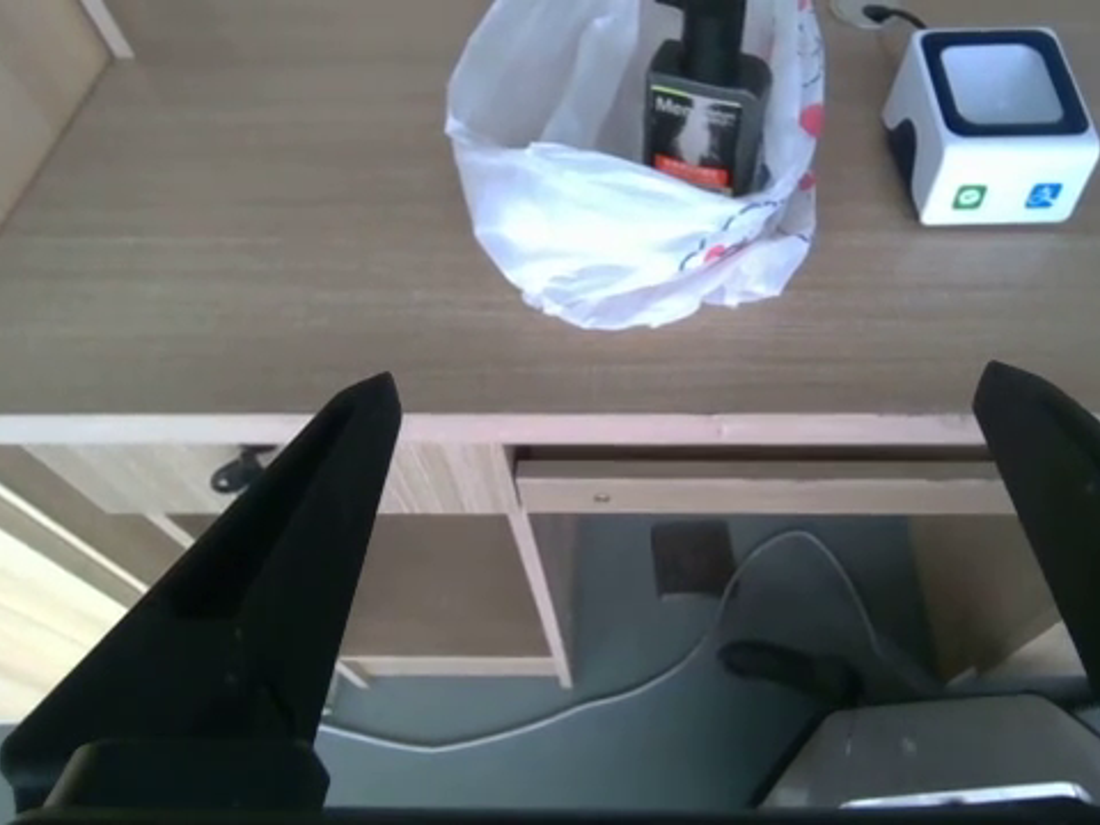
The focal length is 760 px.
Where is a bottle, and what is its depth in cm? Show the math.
Pixel: (709, 88)
Edges: (646, 85), (767, 102)
Size in the image = sqrt((767 - 646)^2 + (102 - 85)^2) = 122 px
Real size: about 6.4 cm
Distance = focal length * real size / size in the image = 760 * 6.4 / 122 = 39.9 cm
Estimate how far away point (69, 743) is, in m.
0.067
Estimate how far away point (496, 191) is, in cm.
40.1
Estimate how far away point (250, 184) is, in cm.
49.6
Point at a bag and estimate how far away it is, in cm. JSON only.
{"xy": [622, 248], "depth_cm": 39.0}
